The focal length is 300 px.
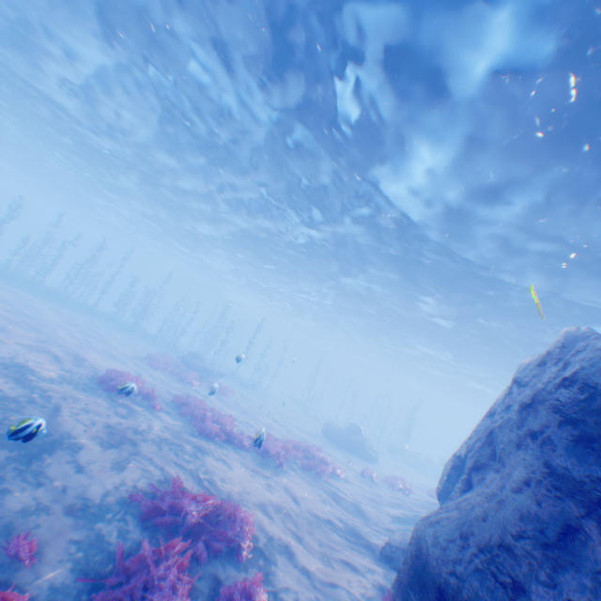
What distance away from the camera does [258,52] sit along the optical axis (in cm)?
1037

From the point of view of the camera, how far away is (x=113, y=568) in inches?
197

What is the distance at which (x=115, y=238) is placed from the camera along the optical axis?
62906 millimetres

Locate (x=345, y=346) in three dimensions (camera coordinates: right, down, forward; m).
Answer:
(8.72, 9.09, 58.75)

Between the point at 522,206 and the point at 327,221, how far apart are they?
9971mm

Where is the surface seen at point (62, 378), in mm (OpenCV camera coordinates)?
(-8157, 2687, 10297)

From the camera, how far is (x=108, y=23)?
1210cm

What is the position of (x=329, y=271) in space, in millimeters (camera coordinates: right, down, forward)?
(2496, -2496, 26188)

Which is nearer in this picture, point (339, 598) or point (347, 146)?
point (339, 598)

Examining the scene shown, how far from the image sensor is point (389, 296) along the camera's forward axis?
25.2m

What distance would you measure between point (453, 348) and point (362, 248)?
17595 millimetres

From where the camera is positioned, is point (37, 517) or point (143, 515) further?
point (143, 515)

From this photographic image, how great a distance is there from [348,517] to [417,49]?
14.5 metres

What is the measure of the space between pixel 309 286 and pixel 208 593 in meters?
28.5

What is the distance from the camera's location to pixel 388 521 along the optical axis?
10.9 meters

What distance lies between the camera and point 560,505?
4559 millimetres

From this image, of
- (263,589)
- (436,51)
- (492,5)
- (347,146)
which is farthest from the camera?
(347,146)

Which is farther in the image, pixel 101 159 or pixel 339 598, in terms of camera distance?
pixel 101 159

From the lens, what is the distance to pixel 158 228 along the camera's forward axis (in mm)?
39031

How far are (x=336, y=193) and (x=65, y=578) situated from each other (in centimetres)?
1577

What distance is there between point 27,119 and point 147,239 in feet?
80.0

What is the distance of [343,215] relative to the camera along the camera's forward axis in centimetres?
1722

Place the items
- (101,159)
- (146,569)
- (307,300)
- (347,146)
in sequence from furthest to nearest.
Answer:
1. (307,300)
2. (101,159)
3. (347,146)
4. (146,569)
